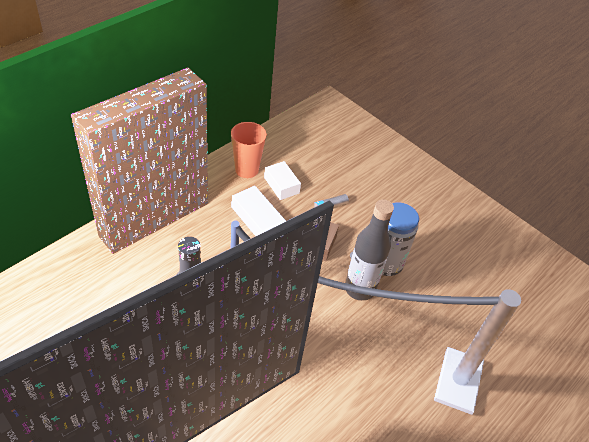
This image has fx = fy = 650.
Query: Which would the camera see as farther away: the cup located at (244, 153) or point (455, 394)?
Result: cup located at (244, 153)
Query: How far is point (107, 300) from me, looking through this camera (m)? No need to be exact.
Result: 1.2
Query: Ranking the block located at (256, 210) and the bottle located at (371, 251) by distance from the camera, which comes out farther?
Result: block
Query: What depth would a depth sensor at the camera report for point (270, 143) (m)? No need to be exact.
Result: 1.4
Query: If I'm looking through this camera, how far away is point (25, 106) (m)? No need to be exact.
Result: 1.2
Query: depth from camera for point (357, 354)
In m, please. No need to be exact.
Result: 1.1
Query: From where this photo was taken, how far away is point (334, 202) (m)? No need to be exact.
Result: 1.3
Query: Distance between the bottle located at (371, 251) and the cup located at (244, 153) please
In m, please. No need to be exact.
Result: 0.4
